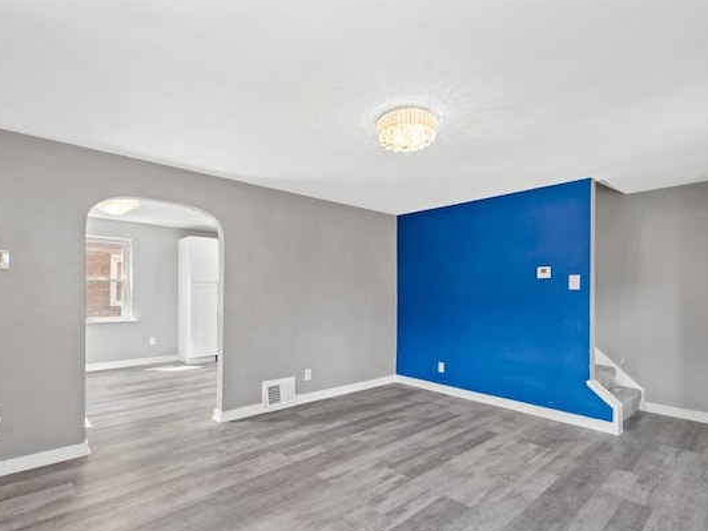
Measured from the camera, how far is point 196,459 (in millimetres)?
3061

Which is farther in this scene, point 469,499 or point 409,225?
point 409,225

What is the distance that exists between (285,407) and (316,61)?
358cm

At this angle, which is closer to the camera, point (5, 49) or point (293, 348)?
point (5, 49)

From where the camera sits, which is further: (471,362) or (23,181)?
(471,362)

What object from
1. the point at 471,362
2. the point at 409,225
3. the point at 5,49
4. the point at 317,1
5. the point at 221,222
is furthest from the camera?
the point at 409,225

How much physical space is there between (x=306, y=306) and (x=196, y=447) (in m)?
1.93

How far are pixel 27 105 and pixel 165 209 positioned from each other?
10.9ft

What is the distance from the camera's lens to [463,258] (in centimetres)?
510

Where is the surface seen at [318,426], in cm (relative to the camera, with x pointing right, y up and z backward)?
(-34, -156, -383)

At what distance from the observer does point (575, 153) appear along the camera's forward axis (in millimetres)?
3230

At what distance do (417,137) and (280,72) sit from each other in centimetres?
86

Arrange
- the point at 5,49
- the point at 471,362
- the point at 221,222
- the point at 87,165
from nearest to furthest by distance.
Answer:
the point at 5,49, the point at 87,165, the point at 221,222, the point at 471,362

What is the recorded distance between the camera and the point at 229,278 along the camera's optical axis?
4.04 meters

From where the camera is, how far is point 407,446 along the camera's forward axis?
3.37 m

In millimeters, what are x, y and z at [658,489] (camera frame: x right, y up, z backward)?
(2054, -1511, -2669)

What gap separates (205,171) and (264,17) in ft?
7.85

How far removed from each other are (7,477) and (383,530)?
2.60 metres

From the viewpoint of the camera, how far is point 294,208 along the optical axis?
465 centimetres

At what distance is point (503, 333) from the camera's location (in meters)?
4.63

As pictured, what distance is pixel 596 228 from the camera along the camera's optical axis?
488 centimetres

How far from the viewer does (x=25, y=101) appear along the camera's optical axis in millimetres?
2387

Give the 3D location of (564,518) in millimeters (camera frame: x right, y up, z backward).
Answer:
(1240, -1487, -2321)
